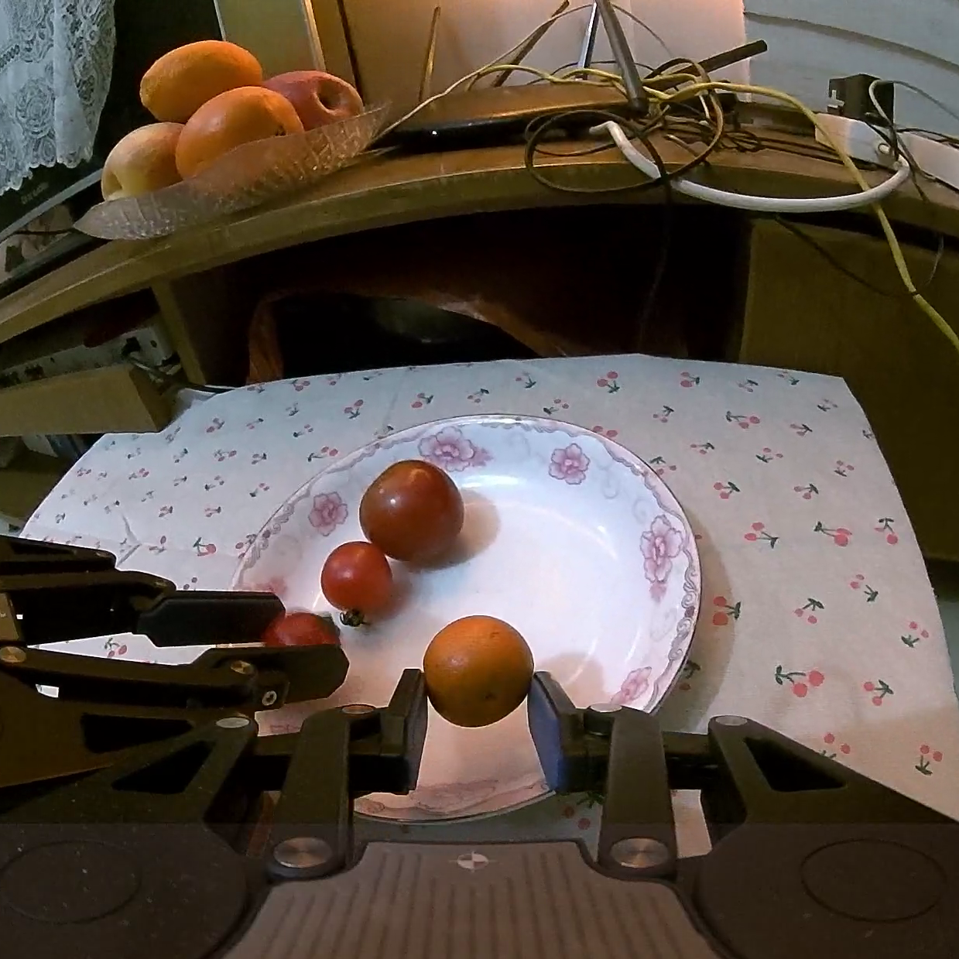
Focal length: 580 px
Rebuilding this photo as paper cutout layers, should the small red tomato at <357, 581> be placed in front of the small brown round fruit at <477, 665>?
no
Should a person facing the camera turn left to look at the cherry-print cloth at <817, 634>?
yes
